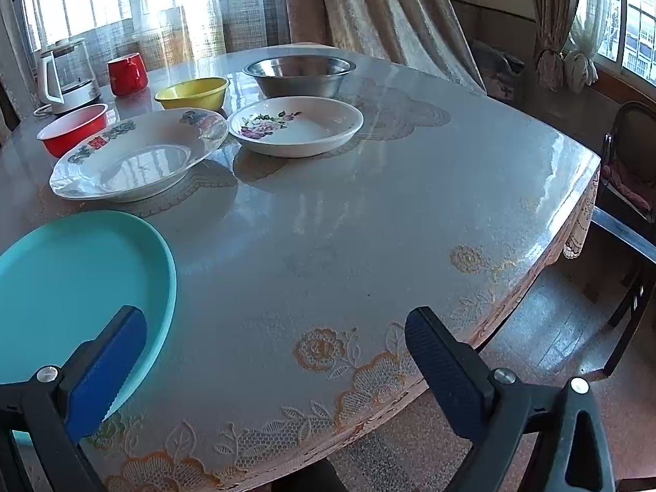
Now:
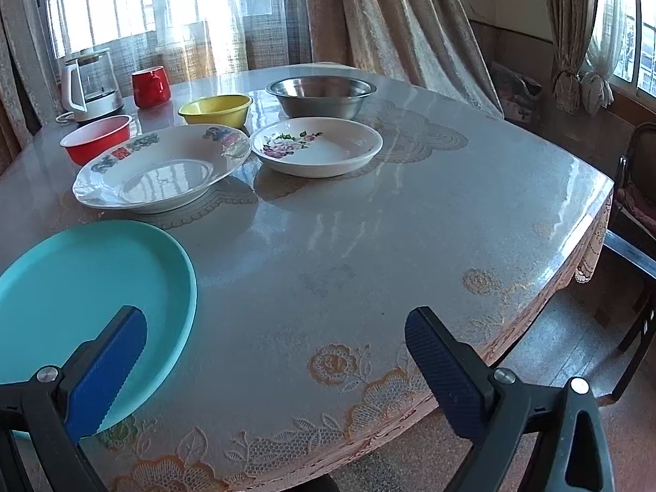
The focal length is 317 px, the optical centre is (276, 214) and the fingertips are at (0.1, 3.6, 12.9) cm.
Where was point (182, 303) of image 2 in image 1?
[163, 292]
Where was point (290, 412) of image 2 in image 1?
[278, 401]
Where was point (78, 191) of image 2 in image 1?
[55, 184]
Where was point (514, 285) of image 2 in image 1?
[503, 262]
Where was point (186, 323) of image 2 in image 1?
[167, 312]
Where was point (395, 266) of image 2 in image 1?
[381, 245]
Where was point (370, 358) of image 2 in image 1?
[357, 341]
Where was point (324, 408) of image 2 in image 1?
[312, 396]
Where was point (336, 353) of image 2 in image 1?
[323, 337]
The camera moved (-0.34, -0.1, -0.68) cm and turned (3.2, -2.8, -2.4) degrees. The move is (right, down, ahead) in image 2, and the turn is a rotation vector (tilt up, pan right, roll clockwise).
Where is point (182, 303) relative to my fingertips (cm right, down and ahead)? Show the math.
Match in image 1: (163, 292)
Lens distortion: small
Corrected for the turn = (163, 292) rotated by (-3.2, 2.8, 2.4) degrees = (175, 305)
Parallax in x = 175 - 182 = -7 px, too small to triangulate
Depth ≈ 18.8 cm
Right of the camera ≈ -5.9 cm
Down from the camera ≈ 5.6 cm
Offset = (right, down, depth) - fingertips = (-5.9, 5.6, 18.8) - (0.1, 3.6, 12.9) = (-6.0, 2.0, 5.9) cm
Between the fingers? no
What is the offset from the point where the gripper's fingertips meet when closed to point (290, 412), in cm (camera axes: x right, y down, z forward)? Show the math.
Match in image 1: (278, 401)
Lens distortion: too large to triangulate
Depth ≈ 13.7 cm
Right of the camera ≈ 0.7 cm
Down from the camera ≈ 10.0 cm
Offset = (right, down, depth) - fingertips = (0.7, 10.0, 13.7) - (0.1, 3.6, 12.9) = (0.6, 6.4, 0.8) cm
Between the fingers? no
